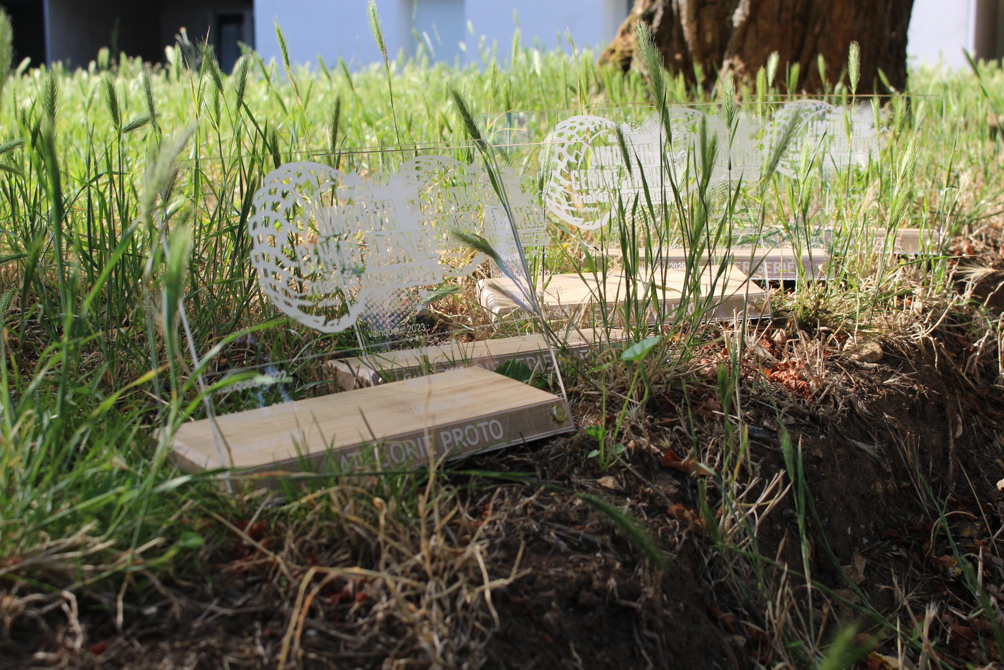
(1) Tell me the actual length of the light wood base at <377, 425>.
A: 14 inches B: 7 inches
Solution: B: 7 inches
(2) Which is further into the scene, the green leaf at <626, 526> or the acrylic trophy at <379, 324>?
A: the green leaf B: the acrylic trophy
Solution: B: the acrylic trophy
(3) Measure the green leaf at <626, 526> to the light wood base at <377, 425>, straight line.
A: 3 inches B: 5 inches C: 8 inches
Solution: B: 5 inches
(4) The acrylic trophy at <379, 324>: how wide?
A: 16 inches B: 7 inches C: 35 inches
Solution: B: 7 inches
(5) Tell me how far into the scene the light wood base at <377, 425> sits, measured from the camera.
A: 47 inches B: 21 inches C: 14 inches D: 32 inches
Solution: B: 21 inches
